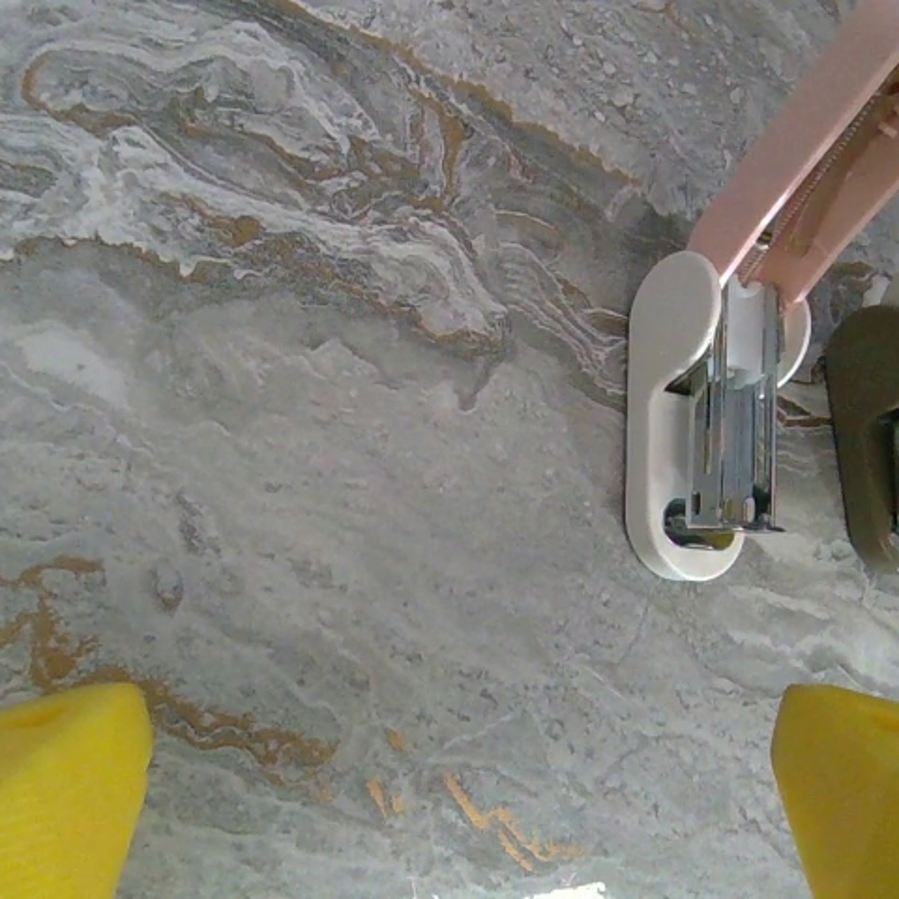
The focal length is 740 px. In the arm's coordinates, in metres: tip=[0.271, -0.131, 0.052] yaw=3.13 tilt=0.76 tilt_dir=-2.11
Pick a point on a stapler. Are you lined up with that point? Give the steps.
Stapler: pixel (667, 375)
Spot straight below the gripper: (364, 690)
Offset right in the picture ≈ 0.057 m
Offset up in the picture ≈ 0.060 m
Picture right, in the arm's axes = (cos(yaw), sin(yaw)) = (cos(3.13), sin(3.13)) = (-1.000, 0.012)
Picture up, in the arm's axes = (-sin(yaw), cos(yaw)) = (-0.012, -1.000)
Move = offset right × picture right + offset up × picture up = 0.057 × (-1.000, 0.012) + 0.060 × (-0.012, -1.000) = (-0.058, -0.059) m
Target = tip + move = (0.271, -0.131) + (-0.058, -0.059) = (0.213, -0.190) m
Length of the move = √((-0.058)² + (-0.059)²) = 0.083 m
Lined up (within 0.02 m)? 0.083 ≥ 0.02, so no
